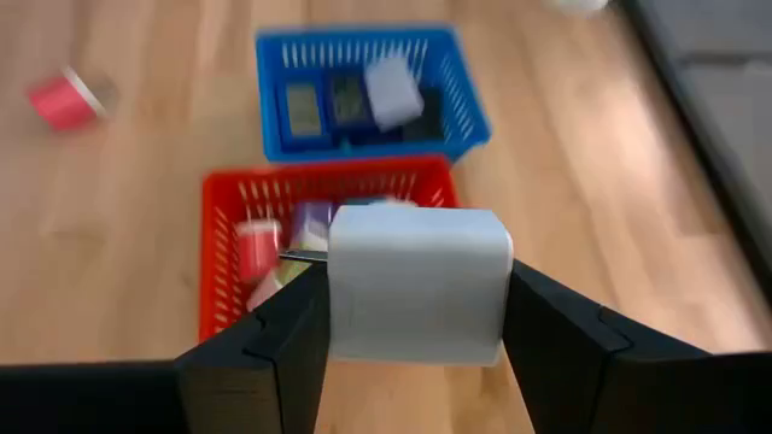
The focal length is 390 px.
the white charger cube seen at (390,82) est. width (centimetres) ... 3.8
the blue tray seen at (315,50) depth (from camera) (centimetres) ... 30.2
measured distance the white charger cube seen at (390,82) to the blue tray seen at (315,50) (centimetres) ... 6.3
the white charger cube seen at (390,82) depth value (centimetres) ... 30.4
